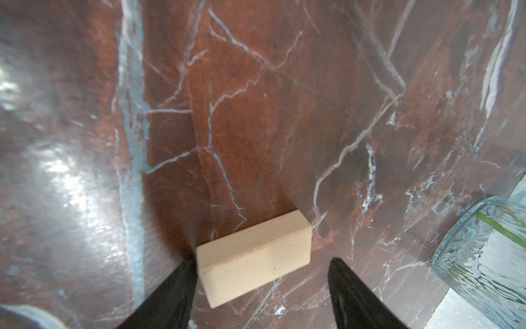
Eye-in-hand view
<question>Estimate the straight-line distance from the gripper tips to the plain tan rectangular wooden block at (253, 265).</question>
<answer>0.3 inches</answer>
